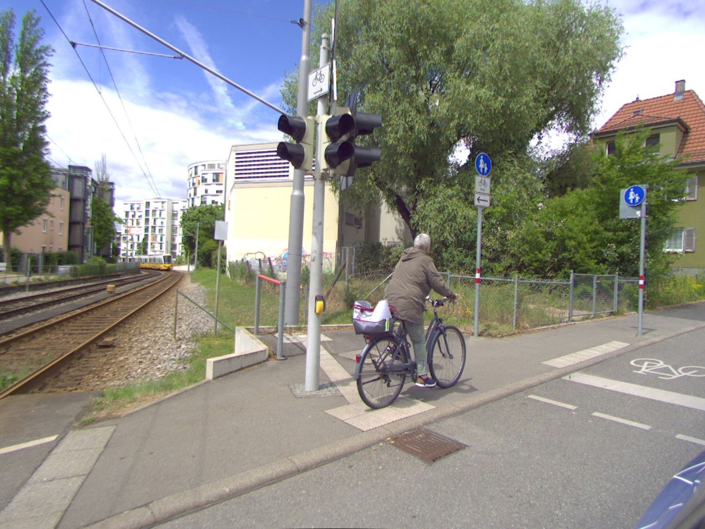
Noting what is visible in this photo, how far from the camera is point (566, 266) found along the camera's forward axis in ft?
52.5

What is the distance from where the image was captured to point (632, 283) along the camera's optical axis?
13.5m

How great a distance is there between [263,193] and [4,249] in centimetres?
2039

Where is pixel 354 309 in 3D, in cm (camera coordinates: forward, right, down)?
(427, 2, 42)

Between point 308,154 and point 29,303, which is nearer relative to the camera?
point 308,154

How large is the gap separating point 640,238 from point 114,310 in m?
17.7

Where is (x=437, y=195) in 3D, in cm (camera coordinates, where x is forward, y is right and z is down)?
(2136, 409, -323)

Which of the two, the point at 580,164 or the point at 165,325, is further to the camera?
the point at 580,164

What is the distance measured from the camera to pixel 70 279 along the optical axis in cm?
2892

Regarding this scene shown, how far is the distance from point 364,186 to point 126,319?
13720mm

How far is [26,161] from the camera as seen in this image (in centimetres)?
3146

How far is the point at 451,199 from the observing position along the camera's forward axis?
65.1 ft

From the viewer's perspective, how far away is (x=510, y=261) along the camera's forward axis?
1774 centimetres

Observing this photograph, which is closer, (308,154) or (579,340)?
(308,154)

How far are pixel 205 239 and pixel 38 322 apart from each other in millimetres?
56597

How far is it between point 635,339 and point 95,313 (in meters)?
14.7

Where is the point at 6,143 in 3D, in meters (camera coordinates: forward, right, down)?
(30.46, -24.91, -8.41)

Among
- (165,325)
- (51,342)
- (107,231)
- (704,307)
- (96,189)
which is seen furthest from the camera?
(96,189)

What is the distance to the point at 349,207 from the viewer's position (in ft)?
104

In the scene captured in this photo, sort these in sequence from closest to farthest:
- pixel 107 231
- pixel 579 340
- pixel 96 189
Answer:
pixel 579 340, pixel 107 231, pixel 96 189

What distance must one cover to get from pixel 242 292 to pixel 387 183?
363 inches

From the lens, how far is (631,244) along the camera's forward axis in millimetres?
13927

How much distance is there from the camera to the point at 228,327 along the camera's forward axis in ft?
35.8
